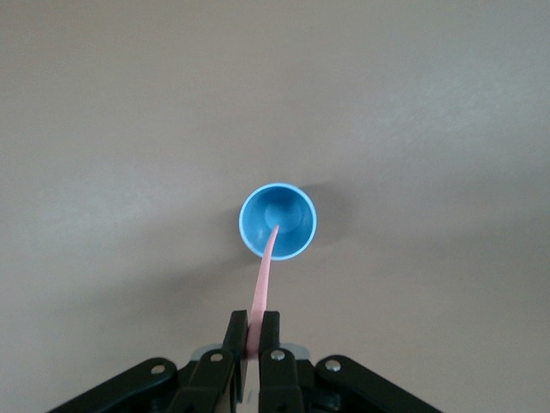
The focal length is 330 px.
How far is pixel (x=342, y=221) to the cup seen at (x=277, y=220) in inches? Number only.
3.5
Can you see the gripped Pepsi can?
No.
